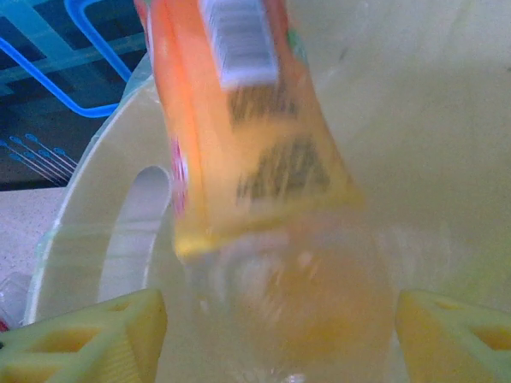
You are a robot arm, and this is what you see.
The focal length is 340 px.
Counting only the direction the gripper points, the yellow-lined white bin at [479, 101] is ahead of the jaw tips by 0.126 meters.
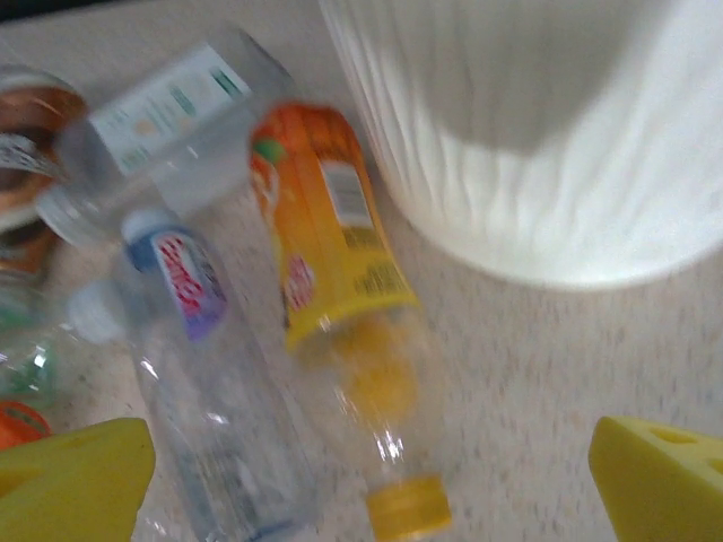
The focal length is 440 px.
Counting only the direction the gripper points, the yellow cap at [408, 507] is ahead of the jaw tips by 0.035 meters.
